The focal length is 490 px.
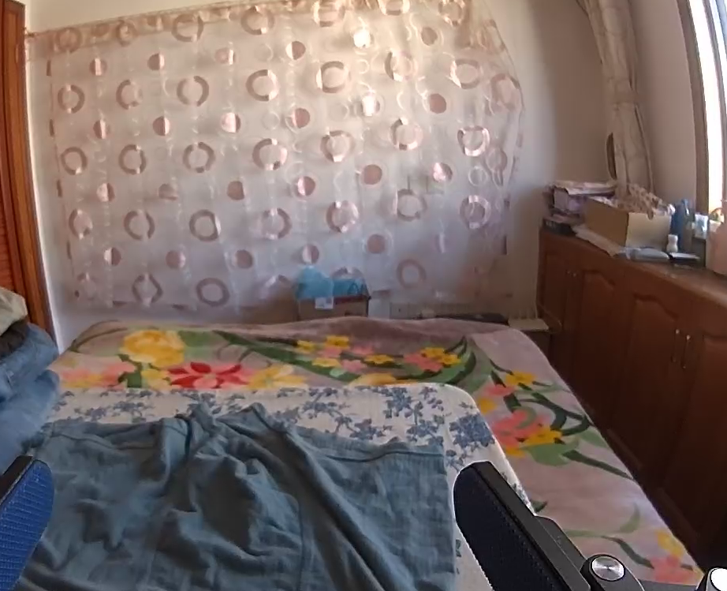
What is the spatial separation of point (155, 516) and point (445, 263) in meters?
2.014

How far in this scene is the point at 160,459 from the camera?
1.272 feet

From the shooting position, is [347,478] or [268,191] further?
[268,191]

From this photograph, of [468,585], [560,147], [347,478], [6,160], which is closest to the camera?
[468,585]

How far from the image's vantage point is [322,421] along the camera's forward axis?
0.502 m

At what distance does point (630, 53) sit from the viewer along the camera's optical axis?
1717 millimetres

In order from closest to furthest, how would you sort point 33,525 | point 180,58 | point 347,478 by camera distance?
point 33,525 → point 347,478 → point 180,58

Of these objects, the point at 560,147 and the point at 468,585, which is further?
the point at 560,147

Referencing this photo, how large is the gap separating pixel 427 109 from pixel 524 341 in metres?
1.141

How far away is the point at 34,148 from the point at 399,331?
196.5 centimetres

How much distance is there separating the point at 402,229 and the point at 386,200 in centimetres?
15.0

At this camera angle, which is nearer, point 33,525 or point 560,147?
point 33,525

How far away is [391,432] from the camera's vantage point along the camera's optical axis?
1.578ft

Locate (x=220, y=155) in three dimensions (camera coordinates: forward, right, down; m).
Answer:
(2.063, -0.623, -0.641)

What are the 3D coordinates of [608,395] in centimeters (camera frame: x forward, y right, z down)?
(164.3, 94.1, 35.1)

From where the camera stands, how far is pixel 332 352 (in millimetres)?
1391

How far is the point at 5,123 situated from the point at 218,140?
3.430ft

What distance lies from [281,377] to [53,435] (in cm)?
82.8

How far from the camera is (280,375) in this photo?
4.106 feet

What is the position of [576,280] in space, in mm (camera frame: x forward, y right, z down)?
(1925, 908, -71)

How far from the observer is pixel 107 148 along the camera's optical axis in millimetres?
1993

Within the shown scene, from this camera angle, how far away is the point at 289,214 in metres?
2.167

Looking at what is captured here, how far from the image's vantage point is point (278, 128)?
2062mm
